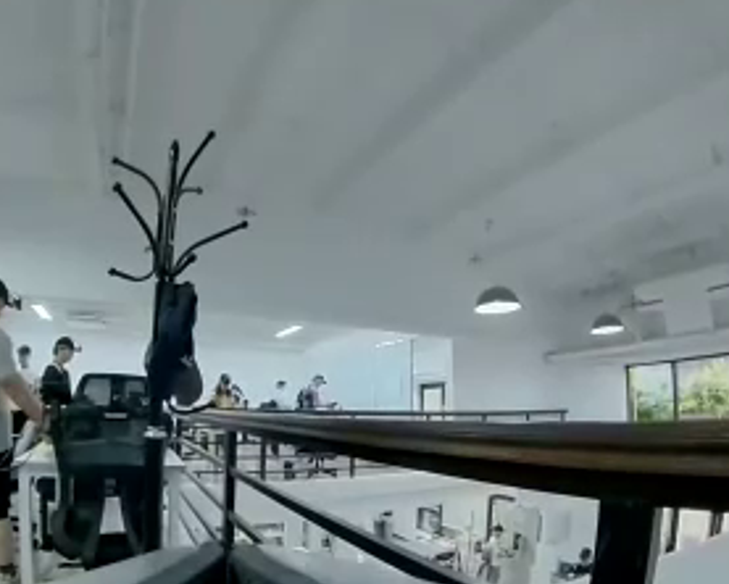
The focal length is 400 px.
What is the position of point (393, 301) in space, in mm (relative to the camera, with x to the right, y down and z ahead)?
(481, 150, 6791)

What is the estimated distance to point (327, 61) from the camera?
3.41m

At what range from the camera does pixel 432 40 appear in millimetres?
3361

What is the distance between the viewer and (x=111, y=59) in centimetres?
256.9

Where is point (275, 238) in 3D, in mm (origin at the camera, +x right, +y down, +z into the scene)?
(-1233, -783, 5564)

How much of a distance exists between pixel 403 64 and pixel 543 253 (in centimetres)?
485.9

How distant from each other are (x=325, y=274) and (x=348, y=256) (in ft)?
1.68

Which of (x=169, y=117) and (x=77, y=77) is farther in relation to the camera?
(x=169, y=117)

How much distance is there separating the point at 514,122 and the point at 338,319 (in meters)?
3.53

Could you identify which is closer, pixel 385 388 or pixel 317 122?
pixel 317 122

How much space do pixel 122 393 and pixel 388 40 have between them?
3442 mm

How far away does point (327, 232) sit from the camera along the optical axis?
19.866 ft

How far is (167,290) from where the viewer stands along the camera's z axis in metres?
0.89

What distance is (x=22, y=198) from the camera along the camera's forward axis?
3.58 metres

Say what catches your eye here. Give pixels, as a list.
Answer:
- dark railing (696, 448)

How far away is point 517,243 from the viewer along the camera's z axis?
24.312ft

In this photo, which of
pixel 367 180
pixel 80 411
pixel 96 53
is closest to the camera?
pixel 80 411

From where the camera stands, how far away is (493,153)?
16.247 feet
